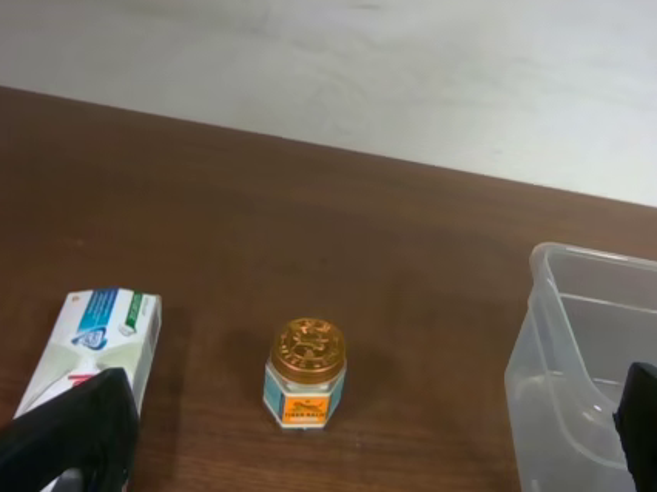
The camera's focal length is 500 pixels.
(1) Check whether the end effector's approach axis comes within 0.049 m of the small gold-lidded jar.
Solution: No.
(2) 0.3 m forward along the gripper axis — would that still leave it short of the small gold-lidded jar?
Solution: No.
